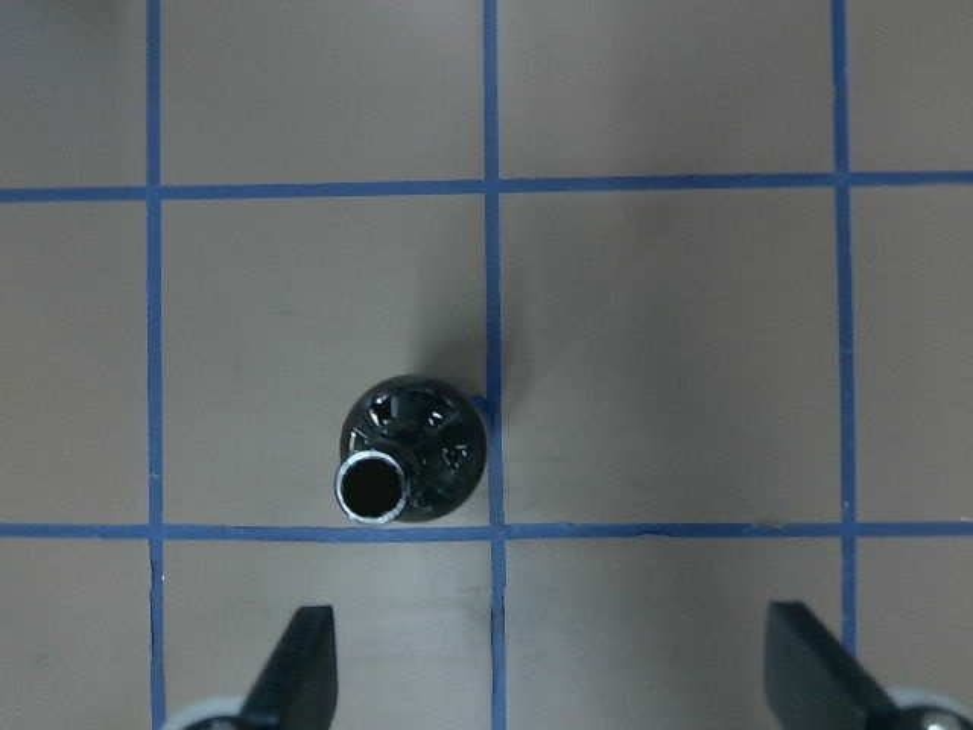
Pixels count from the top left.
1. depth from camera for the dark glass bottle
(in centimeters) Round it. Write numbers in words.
Thirty-four centimetres.
